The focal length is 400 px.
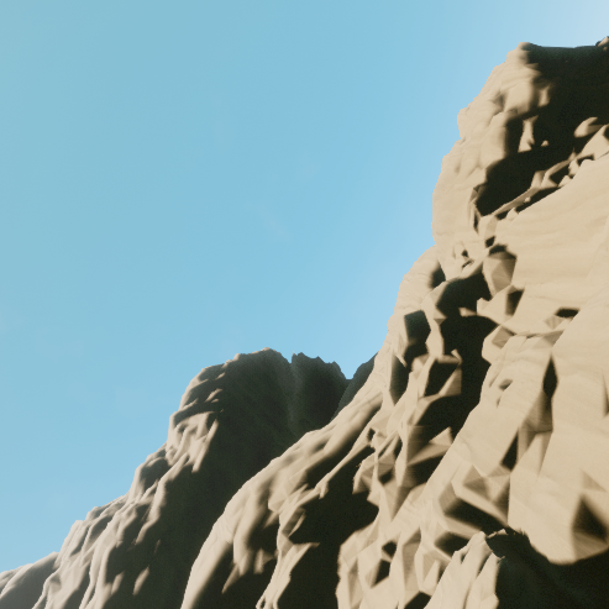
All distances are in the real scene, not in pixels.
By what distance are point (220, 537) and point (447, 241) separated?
2162 centimetres

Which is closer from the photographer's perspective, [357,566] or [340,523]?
[357,566]

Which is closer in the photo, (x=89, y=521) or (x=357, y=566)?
(x=357, y=566)

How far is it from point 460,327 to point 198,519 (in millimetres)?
33282

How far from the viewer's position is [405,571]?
13.5 metres

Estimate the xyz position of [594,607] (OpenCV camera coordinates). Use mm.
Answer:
(6005, 6239, 7970)

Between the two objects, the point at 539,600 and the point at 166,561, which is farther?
the point at 166,561

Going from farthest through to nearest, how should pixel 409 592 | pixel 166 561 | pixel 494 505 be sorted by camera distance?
1. pixel 166 561
2. pixel 409 592
3. pixel 494 505

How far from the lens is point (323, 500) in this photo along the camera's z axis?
60.5ft

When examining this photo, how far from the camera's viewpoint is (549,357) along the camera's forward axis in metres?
10.5

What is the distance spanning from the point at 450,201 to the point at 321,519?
17704mm

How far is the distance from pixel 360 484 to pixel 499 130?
19338 mm

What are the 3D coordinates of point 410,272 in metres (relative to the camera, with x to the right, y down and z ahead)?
(9.57, -2.90, 34.92)

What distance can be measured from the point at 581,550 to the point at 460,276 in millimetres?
11566

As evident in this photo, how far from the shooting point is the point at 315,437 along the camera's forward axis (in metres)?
24.1

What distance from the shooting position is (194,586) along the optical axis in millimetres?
22158

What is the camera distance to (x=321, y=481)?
18845 mm

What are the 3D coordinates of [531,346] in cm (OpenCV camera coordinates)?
(687, 126, 1163)

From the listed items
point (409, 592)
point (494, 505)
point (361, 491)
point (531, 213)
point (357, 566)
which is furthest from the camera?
point (361, 491)

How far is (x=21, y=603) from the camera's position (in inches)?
2640

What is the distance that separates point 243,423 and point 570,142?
39208mm

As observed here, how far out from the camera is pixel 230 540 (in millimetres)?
22851

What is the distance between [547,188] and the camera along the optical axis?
1746 centimetres
